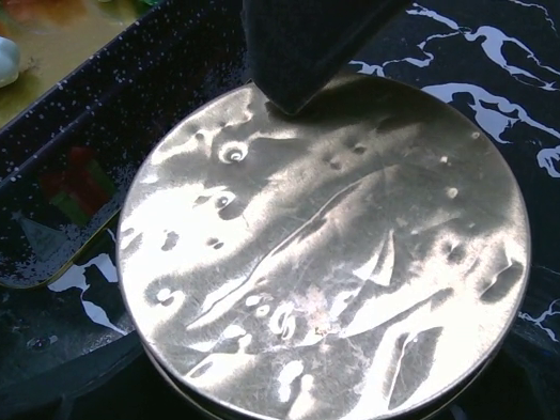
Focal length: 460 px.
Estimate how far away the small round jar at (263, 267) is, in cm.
8.8
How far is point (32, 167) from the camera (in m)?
0.13
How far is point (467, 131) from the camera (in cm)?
10.0
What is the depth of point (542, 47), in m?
0.21
